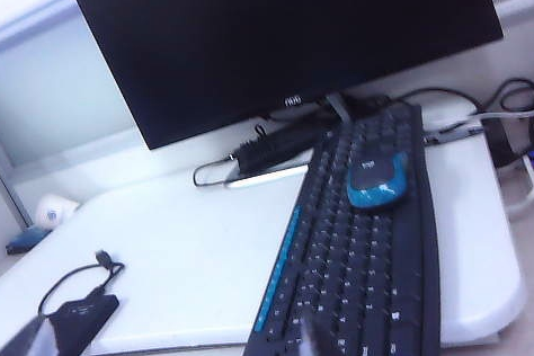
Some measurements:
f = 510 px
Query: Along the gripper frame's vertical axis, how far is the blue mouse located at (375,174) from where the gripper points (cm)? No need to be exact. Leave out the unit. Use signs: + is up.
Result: -21
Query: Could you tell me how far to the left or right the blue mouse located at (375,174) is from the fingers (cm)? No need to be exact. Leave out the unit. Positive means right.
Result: 14
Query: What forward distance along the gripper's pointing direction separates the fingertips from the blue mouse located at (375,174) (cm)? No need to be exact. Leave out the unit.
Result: 32
